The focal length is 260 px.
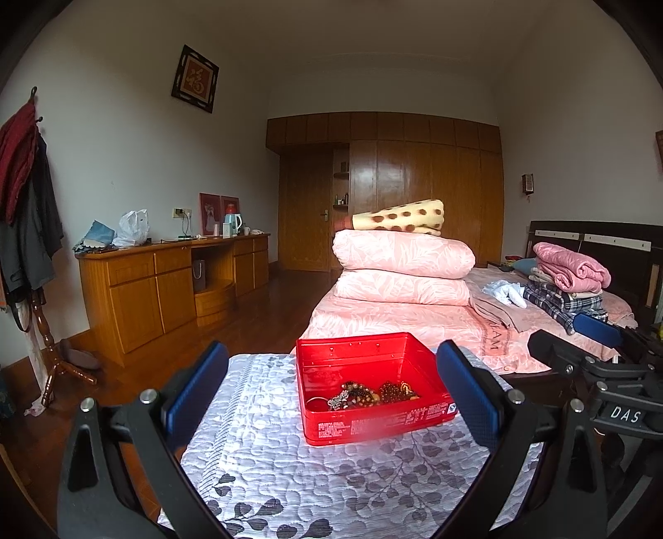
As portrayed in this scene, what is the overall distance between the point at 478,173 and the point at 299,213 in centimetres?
295.6

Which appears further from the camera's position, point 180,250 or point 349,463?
point 180,250

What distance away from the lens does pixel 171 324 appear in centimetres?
151.4

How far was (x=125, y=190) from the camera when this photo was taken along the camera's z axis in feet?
4.597

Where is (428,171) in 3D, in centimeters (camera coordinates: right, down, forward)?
(134.6, -143.3, 323.2)

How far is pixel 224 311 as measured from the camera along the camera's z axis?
208.0cm

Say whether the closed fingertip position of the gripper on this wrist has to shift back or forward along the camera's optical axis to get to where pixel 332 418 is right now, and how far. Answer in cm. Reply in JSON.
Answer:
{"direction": "forward", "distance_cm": 15.8}

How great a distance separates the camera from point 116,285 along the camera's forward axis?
105.0 cm

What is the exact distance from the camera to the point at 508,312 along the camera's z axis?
0.887 m

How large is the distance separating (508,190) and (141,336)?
4355 mm

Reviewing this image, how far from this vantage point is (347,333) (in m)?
0.942

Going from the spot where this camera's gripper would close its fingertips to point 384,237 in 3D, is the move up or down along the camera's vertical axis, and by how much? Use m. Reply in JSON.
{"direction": "up", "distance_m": 0.190}

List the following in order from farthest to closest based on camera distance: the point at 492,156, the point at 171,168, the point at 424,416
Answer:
the point at 492,156
the point at 171,168
the point at 424,416

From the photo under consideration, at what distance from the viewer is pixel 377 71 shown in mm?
3087

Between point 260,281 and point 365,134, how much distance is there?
98.97 inches

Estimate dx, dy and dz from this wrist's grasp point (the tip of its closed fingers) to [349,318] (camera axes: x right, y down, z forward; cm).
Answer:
(6.4, 14.1, 84.1)

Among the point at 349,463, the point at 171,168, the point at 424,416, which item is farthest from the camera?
the point at 171,168

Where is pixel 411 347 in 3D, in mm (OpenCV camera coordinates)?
(170, 163, 522)

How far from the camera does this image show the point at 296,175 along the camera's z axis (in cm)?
415.5

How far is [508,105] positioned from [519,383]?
12.315 feet

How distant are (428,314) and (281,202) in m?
3.794

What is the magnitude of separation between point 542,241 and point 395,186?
6.899 feet

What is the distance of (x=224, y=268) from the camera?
2.323 m

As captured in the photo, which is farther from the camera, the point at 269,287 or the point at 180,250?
the point at 269,287

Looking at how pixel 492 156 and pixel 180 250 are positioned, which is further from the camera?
pixel 492 156

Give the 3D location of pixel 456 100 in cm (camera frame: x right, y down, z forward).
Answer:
(190.1, -264.6, 292.9)

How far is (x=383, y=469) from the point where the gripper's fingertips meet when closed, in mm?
260
